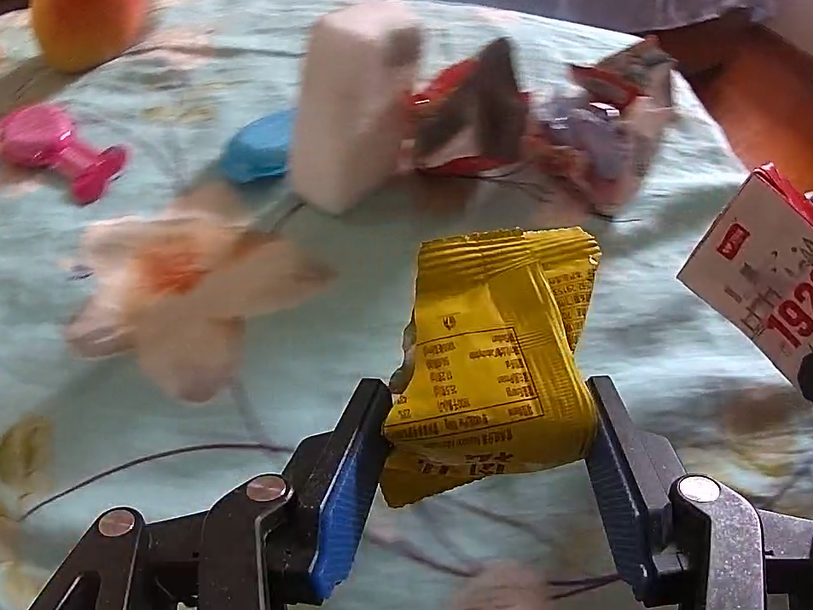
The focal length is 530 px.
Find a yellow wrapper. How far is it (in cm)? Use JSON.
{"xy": [494, 398], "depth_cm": 9.7}
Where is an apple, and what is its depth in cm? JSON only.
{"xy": [90, 2], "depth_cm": 23.0}
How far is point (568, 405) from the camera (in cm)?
9.8
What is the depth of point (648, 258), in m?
0.230
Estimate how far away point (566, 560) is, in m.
0.134
